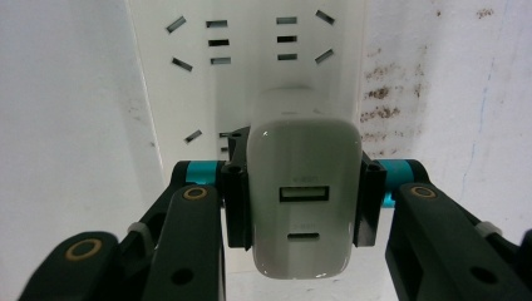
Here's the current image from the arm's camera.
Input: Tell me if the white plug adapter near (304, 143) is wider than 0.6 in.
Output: yes
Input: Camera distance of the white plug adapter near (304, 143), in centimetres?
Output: 7.5 cm
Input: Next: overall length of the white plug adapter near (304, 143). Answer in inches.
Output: 2.6 in
